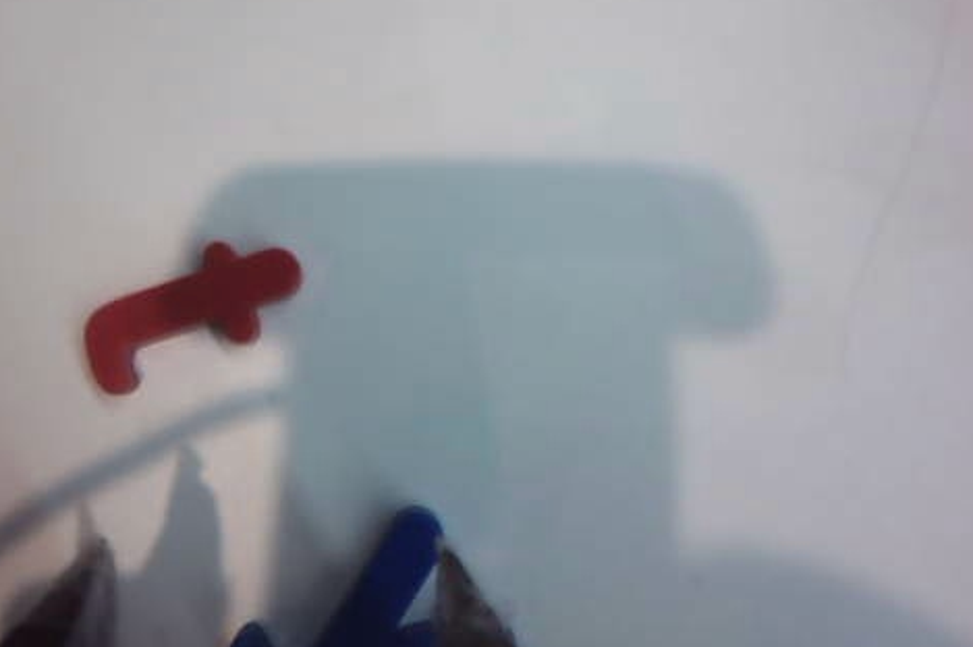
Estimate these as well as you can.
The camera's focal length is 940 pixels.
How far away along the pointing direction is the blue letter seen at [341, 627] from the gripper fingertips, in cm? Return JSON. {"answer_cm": 1.5}
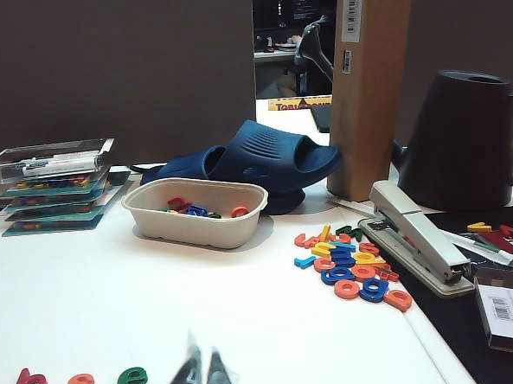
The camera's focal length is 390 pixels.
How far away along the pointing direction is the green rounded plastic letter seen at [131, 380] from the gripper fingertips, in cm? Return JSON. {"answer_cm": 12.5}
